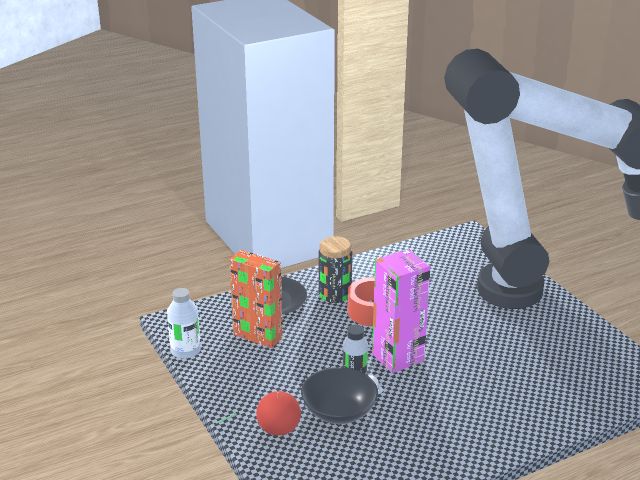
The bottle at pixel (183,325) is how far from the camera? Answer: Looks like 1.86m.
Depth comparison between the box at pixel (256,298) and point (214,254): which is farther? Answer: Point (214,254) is the more distant one.
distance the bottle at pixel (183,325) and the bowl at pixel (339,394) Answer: I'd say 0.31m.
